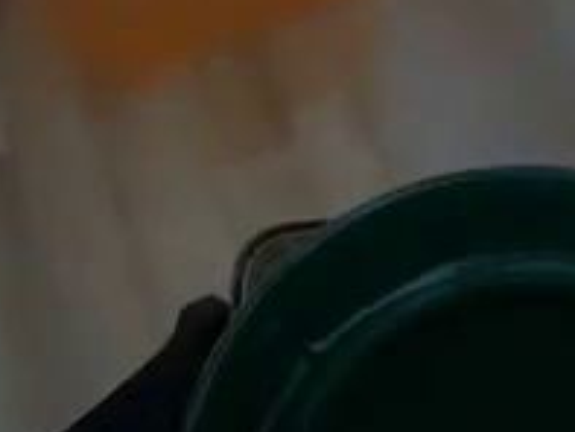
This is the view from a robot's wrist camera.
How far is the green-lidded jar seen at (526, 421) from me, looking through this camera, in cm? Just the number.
6.4

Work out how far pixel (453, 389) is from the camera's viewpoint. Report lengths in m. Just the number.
0.064

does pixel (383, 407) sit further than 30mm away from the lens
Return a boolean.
true

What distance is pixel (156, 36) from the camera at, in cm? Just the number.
36.3

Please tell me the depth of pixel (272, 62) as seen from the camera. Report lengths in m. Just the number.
0.362

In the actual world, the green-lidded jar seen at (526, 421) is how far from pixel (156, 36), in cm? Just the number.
31.7

